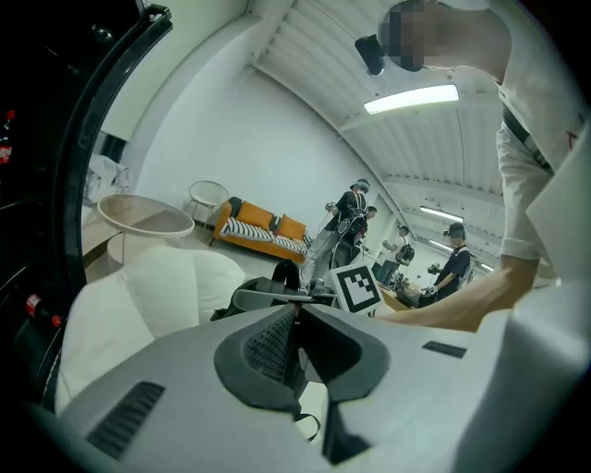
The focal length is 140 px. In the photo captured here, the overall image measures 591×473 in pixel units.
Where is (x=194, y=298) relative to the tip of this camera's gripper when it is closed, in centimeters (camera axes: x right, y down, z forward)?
(-36.3, 16.9, 28.3)

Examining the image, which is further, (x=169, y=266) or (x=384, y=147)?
(x=384, y=147)

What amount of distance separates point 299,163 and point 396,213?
4.01 m

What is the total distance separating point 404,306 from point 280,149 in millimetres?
2929

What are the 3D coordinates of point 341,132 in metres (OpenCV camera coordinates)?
(0.882, -2.050, 2.365)

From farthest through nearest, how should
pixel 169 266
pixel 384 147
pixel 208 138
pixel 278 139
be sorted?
1. pixel 384 147
2. pixel 278 139
3. pixel 208 138
4. pixel 169 266

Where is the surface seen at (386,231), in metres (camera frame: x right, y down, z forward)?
(3.159, -0.111, 4.450)

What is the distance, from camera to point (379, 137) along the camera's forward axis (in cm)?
218.0

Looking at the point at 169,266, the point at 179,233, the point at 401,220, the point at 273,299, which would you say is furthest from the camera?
the point at 401,220

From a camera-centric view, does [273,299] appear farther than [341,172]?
No

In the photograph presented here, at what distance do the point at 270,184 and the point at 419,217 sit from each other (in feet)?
15.55

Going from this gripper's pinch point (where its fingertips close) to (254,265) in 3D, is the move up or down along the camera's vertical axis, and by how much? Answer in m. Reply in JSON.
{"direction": "down", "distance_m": 0.343}

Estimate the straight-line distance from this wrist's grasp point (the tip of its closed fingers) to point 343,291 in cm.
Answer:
6.3

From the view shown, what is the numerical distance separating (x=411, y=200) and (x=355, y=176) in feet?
7.35

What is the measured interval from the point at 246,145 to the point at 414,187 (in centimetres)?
376.5

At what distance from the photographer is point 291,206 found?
2.57 meters

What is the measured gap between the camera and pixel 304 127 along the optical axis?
2.21 meters

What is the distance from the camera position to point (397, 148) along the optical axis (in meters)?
2.15

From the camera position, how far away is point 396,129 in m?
1.76

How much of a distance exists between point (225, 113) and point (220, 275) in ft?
7.99

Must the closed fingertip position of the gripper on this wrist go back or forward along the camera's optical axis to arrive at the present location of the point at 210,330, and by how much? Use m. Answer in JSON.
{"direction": "back", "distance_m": 0.041}

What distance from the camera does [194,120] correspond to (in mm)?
1416

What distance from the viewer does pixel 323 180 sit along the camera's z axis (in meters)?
2.70

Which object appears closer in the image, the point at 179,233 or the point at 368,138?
the point at 179,233

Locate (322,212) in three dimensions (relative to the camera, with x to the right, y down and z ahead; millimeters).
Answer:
(543, -481, 2911)

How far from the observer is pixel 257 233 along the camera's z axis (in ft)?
5.79

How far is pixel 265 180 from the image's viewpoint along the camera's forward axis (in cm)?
223.3
